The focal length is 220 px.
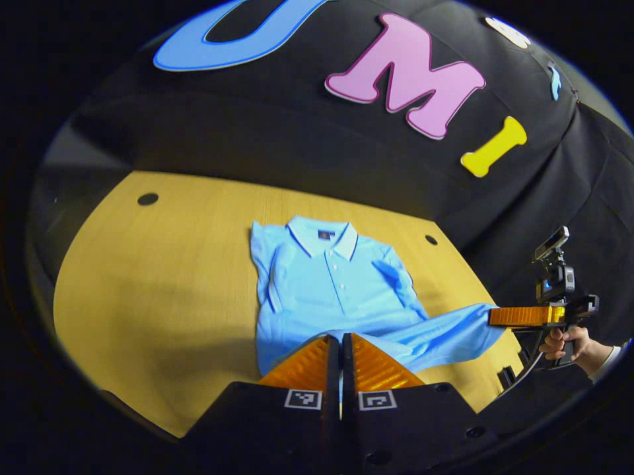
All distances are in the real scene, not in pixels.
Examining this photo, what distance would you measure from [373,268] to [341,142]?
321mm

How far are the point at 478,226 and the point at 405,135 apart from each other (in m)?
0.618

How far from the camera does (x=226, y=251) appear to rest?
35.7 cm

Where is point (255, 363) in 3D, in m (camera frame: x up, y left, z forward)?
(-0.182, 0.085, 0.220)

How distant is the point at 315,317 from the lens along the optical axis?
302 mm

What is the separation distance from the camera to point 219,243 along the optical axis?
1.203 ft

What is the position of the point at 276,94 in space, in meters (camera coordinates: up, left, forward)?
(0.299, 0.086, 0.299)

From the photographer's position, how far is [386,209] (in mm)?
663

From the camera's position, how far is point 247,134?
1.223 ft

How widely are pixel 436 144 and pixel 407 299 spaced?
1.403 ft

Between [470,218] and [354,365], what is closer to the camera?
[354,365]

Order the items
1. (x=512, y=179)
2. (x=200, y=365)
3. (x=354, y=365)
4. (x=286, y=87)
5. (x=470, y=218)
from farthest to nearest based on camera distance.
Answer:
(x=470, y=218), (x=512, y=179), (x=286, y=87), (x=200, y=365), (x=354, y=365)

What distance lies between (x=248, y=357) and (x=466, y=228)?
0.907 metres

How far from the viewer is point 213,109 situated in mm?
301

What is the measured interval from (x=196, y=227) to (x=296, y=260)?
0.217m

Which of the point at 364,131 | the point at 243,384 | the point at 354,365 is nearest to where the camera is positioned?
the point at 243,384

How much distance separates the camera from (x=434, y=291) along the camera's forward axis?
43.8 centimetres

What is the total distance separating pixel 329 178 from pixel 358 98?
243 millimetres

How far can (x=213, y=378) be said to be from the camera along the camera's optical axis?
0.181 metres

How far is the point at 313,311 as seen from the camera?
1.018ft

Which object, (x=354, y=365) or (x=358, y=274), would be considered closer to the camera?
(x=354, y=365)

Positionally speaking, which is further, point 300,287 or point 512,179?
point 512,179

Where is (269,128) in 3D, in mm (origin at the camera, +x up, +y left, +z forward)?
(248, 104, 369)
